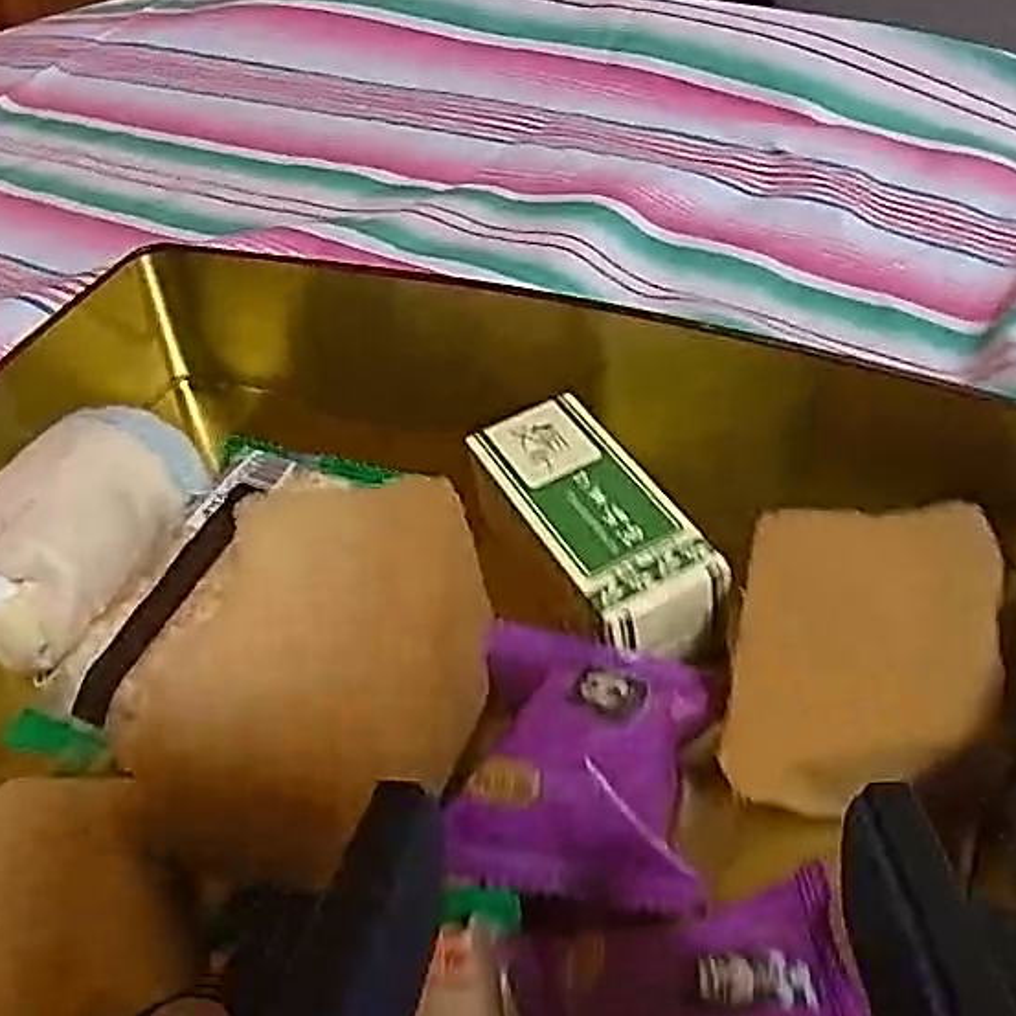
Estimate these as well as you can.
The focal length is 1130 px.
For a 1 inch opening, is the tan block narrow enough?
no
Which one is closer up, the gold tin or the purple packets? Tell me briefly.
The purple packets, by the look of it.
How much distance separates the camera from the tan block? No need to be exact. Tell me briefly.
It's 9 inches away.
